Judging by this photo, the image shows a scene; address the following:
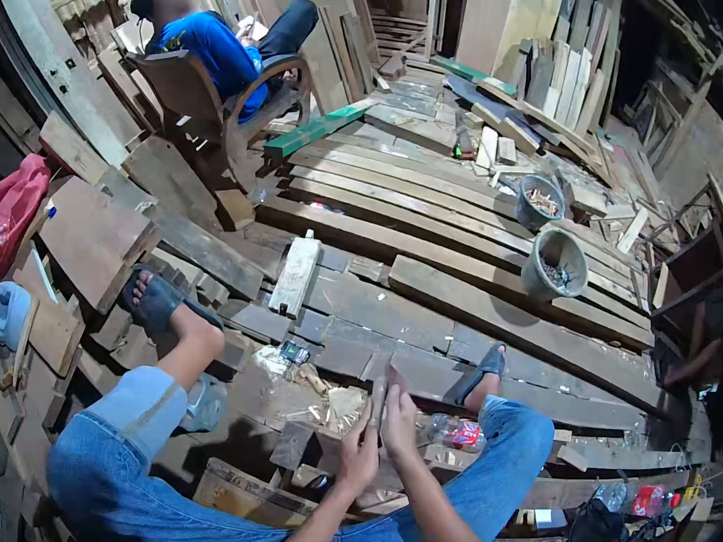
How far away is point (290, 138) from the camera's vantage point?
129.1 cm

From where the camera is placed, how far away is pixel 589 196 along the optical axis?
1335 mm

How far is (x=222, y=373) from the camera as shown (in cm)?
97.2

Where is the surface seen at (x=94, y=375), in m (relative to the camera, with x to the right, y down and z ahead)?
(-0.684, 0.276, 0.515)

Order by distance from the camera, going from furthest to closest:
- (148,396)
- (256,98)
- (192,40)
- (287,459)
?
(256,98)
(192,40)
(287,459)
(148,396)

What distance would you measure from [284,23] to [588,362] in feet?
6.62

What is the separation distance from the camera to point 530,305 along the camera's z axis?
111.5 cm

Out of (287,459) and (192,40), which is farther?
(192,40)

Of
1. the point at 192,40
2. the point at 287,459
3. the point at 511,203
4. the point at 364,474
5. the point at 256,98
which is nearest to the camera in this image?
the point at 364,474

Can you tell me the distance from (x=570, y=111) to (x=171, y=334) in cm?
262.3

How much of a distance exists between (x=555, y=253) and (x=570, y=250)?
69 mm

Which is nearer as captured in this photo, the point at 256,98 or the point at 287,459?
the point at 287,459

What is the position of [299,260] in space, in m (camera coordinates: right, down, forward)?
(-0.243, -0.042, 1.167)

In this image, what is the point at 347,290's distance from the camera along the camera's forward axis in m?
1.18

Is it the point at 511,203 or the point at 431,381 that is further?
the point at 511,203

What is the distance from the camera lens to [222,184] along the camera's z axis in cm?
130.1

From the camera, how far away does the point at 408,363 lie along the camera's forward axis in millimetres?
1017

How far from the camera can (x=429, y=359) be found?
1.07 meters

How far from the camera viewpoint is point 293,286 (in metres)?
1.11

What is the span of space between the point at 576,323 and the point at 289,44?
1.74 m

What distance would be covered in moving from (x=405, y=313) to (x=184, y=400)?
0.88 metres

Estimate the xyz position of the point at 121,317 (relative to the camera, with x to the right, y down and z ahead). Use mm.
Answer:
(-519, 102, 496)

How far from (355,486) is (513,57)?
2.64 metres
